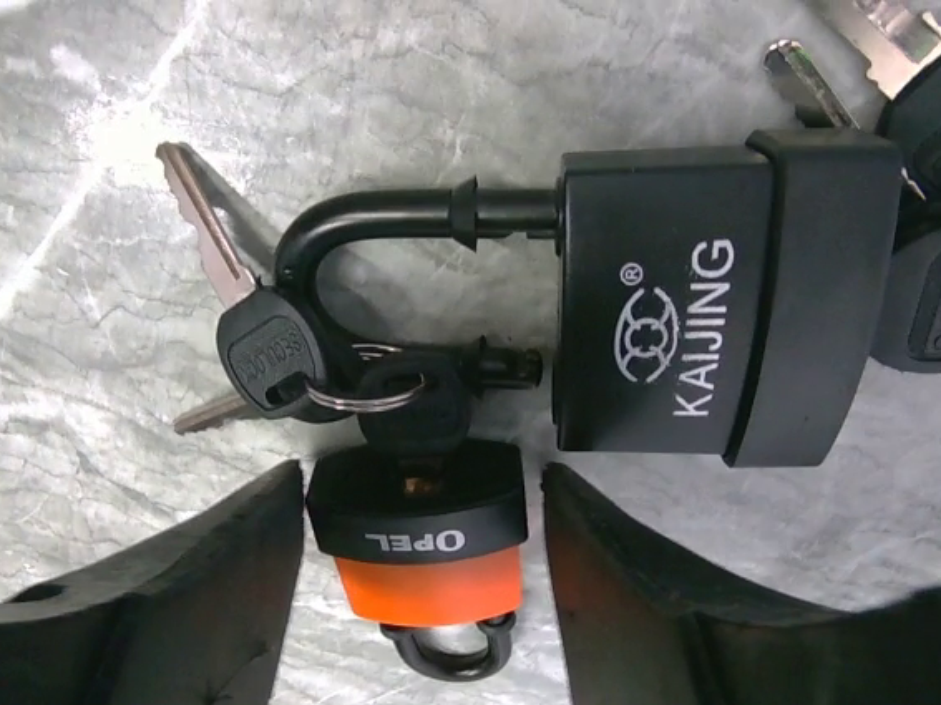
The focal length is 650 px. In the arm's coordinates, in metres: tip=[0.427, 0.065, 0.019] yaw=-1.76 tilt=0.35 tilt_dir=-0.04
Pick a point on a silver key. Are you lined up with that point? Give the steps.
Silver key: at (900, 40)
Spot straight below the gripper: (422, 475)
Gap right in the image ≈ 0.077 m
Gap up in the image ≈ 0.087 m
Image right, in the arm's axes = (cos(yaw), sin(yaw)) = (cos(-1.76), sin(-1.76)) = (-0.188, -0.982)
Image up, in the arm's axes = (-sin(yaw), cos(yaw)) = (0.982, -0.188)
Move = gap right * image right + gap up * image up = 0.077 * (-0.188, -0.982) + 0.087 * (0.982, -0.188) = (0.071, -0.092) m
New position = tip + move = (0.427, 0.065) + (0.071, -0.092) = (0.498, -0.027) m
Length of the move = sqrt(0.071^2 + (-0.092)^2) = 0.116 m
Lined up (within 0.02 m)? 0.116 >= 0.02, so no
